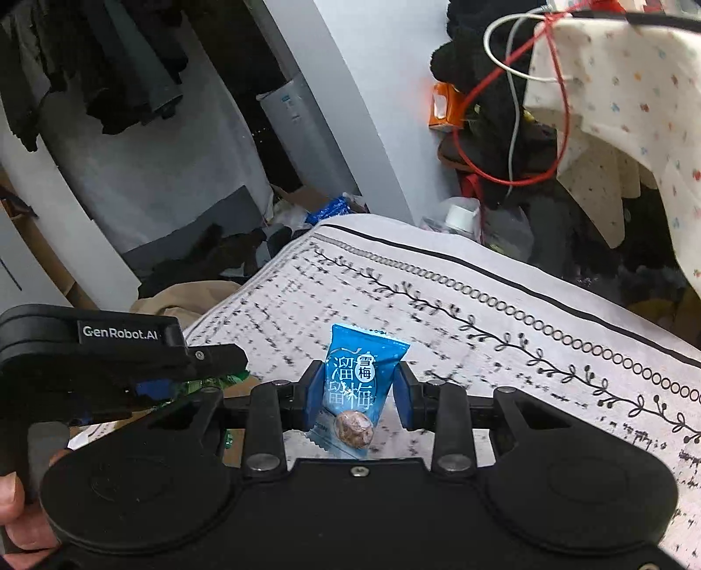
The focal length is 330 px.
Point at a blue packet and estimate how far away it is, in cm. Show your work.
Pixel: (337, 206)
Edges: (306, 217), (347, 204)
Apparent size = sqrt((347 - 306)^2 + (217 - 204)^2) = 43 px
True size ≈ 16.9 cm
Depth = focal length * true size / apparent size = 330 * 16.9 / 43 = 129.7 cm
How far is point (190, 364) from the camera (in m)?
0.13
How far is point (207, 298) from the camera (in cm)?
90.7
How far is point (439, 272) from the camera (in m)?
0.36
